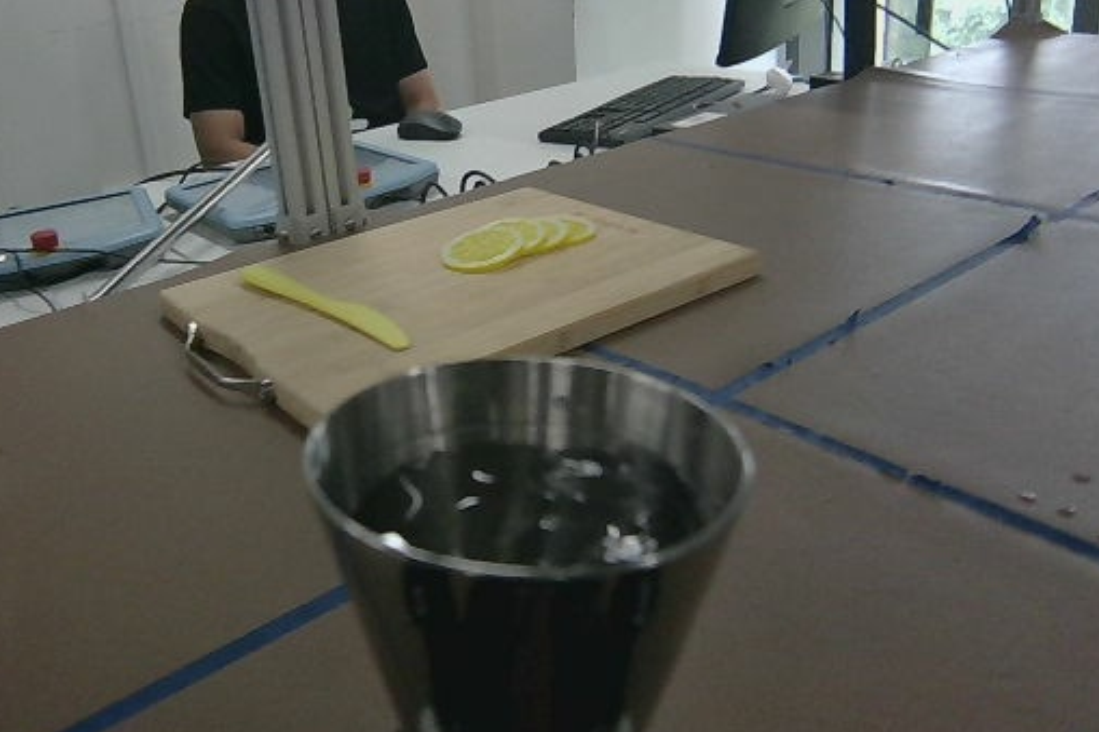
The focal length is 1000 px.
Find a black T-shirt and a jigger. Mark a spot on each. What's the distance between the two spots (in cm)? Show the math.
Black T-shirt: pixel (383, 52), depth ≈ 194.5 cm
Jigger: pixel (527, 512), depth ≈ 16.6 cm
Difference across the image ≈ 42.9 cm
Depth difference = 194.5 - 16.6 = 177.9 cm
Straight-line distance = √(difference across the image² + depth difference²) = √(42.9² + 177.9²) = 183.0 cm
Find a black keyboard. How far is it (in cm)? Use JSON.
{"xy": [642, 113], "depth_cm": 151.7}
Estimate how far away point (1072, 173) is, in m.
0.822
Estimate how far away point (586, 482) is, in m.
0.168
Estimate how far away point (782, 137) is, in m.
0.998
